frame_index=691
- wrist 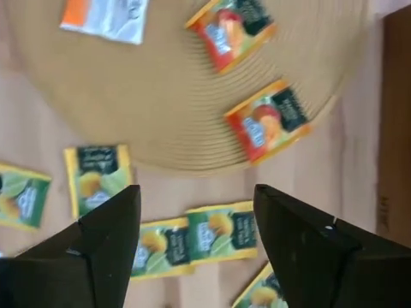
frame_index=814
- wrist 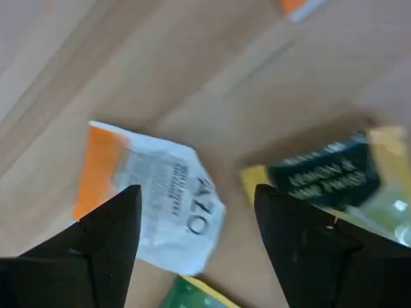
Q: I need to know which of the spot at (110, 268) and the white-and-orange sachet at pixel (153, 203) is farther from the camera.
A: The white-and-orange sachet at pixel (153, 203)
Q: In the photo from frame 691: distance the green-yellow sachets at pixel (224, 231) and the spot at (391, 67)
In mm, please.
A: About 246 millimeters
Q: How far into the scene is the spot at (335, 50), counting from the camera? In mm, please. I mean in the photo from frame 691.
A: About 306 millimeters
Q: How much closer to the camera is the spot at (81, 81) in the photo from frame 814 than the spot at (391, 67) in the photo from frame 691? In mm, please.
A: 163 millimeters
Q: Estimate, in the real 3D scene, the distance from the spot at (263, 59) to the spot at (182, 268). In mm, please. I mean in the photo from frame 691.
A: About 243 millimeters
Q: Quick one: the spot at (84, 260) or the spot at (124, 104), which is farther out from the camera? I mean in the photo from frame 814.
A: The spot at (124, 104)
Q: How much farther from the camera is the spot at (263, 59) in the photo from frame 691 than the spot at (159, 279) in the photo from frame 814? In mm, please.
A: 145 millimeters
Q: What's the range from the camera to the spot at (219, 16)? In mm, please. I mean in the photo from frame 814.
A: About 128 millimeters
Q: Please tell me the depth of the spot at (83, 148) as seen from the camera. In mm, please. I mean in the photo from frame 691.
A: About 278 millimeters
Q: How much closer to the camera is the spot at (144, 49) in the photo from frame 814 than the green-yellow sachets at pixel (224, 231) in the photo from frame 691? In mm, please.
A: 176 millimeters
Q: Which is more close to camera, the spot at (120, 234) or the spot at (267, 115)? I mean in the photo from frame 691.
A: The spot at (120, 234)
